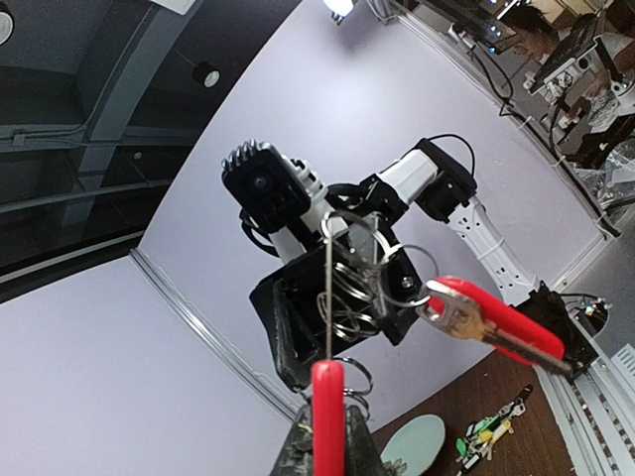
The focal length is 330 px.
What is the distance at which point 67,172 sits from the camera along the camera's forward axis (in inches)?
81.77

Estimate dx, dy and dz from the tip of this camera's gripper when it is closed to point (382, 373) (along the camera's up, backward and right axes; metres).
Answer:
(-0.289, -0.764, 0.149)

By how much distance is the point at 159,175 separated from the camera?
309.7 cm

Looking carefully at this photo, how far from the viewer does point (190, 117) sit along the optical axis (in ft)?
10.099

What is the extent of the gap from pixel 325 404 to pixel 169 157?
373.9 centimetres

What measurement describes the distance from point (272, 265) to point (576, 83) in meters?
0.883

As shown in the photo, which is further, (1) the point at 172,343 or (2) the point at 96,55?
(2) the point at 96,55

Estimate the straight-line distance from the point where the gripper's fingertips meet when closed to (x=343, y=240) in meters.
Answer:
0.116

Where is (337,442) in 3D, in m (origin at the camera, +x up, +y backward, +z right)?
(-0.040, -0.061, 0.002)

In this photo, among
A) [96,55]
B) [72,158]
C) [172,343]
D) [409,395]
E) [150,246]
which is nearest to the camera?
[409,395]

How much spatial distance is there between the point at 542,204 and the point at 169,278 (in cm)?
108.1

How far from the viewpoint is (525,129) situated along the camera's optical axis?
0.607 meters

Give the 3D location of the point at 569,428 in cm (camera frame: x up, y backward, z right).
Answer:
(-27.0, -35.7, 36.0)

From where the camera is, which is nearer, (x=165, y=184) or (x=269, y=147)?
(x=269, y=147)

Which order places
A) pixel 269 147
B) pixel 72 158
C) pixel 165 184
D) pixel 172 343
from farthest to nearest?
1. pixel 165 184
2. pixel 72 158
3. pixel 172 343
4. pixel 269 147

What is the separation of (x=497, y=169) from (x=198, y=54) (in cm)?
272.5

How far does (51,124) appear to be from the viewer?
164.2 centimetres

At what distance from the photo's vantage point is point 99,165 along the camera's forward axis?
2.236 m

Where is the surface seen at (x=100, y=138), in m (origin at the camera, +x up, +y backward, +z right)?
(0.830, -2.043, -1.718)

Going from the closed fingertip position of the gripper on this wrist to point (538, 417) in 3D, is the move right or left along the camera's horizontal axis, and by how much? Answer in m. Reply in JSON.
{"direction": "right", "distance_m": 0.349}

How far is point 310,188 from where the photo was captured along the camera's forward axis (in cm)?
21.3

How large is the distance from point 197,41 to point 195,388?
2632mm

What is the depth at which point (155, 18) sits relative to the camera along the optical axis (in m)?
1.611

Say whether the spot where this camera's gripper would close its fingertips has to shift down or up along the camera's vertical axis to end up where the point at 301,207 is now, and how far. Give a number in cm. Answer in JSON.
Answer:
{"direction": "up", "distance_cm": 7.6}

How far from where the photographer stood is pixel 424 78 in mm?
659

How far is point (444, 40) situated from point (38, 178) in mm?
3275

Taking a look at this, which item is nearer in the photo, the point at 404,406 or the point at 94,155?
the point at 404,406
